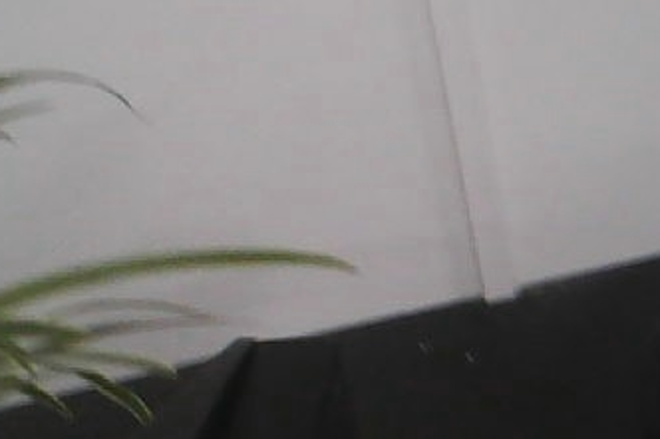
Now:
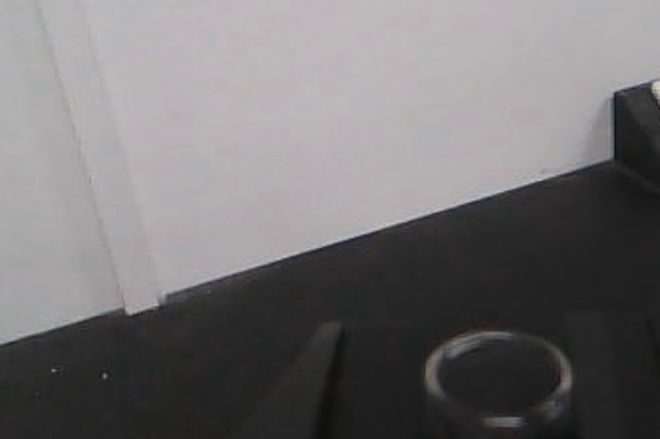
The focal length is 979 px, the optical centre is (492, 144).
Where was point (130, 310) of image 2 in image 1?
[489, 297]
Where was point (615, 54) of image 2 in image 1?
out of view
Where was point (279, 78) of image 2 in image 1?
[640, 76]
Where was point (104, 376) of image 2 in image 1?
[468, 358]
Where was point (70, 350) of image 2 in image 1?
[436, 330]
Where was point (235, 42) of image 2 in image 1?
[601, 40]
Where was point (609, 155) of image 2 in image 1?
out of view
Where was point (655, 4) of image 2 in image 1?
out of view
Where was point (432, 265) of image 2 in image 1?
out of view
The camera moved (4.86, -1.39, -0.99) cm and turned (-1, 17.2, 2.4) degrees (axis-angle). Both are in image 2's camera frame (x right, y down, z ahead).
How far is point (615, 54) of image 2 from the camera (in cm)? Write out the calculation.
In image 1: out of view, so can't triangulate
Estimated depth ≈ 88.3 cm
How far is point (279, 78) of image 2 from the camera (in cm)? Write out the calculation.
In image 1: (640, 76)
Lens distortion: small
Corrected for the turn = (640, 76) rotated by (1, -17.2, -2.4) degrees = (341, 59)
Disparity in x = 341 - 279 = 62 px
Pixels from centre = 341 - 492 = -151 px
Depth = (focal length * move right - pixels from centre * move ahead) / disparity = (979 * 4.86 - (-151) * (-0.99)) / 62 = (4757.94 - 149.49) / 62 = 4608.45 / 62 = 74.3 cm
